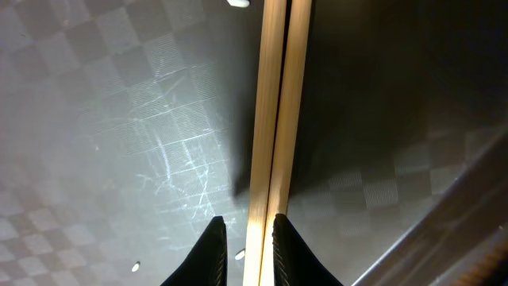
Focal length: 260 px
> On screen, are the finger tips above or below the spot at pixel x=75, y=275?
above
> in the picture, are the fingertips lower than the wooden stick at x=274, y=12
yes
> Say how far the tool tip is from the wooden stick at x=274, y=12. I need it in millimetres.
77 mm
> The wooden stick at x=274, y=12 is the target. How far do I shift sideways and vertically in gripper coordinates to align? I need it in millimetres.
right 7 mm, then up 74 mm
